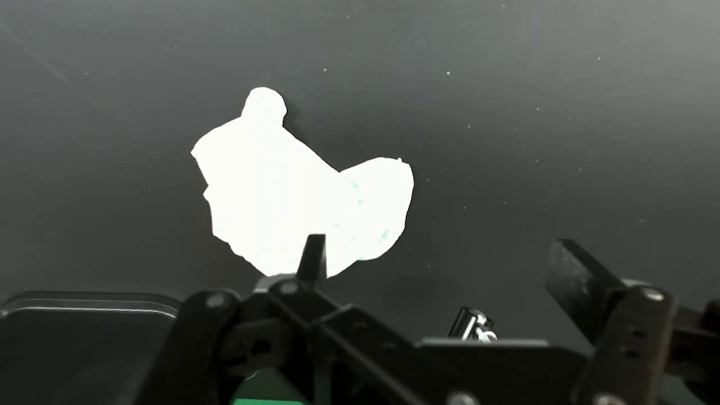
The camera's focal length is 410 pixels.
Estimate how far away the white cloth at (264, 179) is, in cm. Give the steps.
Real span ≈ 24.4 cm
Endpoints: (196, 143), (389, 247)
Apparent span = √((389 - 196)² + (247 - 143)²) = 219 px
Depth = focal length × real span / apparent span = 410 × 24.4 / 219 = 45.7 cm
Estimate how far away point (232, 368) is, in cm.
11.0
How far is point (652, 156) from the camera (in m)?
0.446
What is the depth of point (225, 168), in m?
0.452
